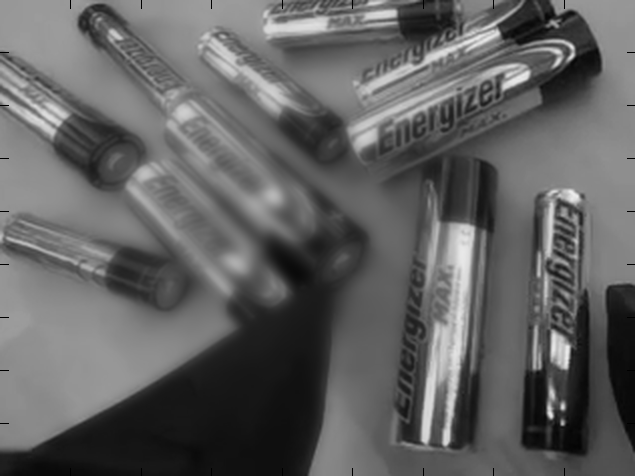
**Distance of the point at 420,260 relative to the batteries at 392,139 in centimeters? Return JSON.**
{"value_cm": 2.4}

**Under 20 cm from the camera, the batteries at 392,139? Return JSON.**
{"value": true}

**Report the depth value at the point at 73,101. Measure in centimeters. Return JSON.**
{"value_cm": 15.6}

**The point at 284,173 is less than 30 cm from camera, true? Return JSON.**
{"value": true}

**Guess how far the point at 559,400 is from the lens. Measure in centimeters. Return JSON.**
{"value_cm": 10.1}

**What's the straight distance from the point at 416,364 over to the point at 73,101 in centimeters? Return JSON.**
{"value_cm": 10.1}

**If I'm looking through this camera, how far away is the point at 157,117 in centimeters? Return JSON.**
{"value_cm": 15.4}

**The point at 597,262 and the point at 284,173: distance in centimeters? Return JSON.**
{"value_cm": 6.0}

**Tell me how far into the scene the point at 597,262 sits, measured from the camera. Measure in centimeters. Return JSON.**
{"value_cm": 10.8}

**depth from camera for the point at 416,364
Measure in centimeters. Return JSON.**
{"value_cm": 10.8}

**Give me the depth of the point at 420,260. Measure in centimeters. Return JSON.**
{"value_cm": 11.3}

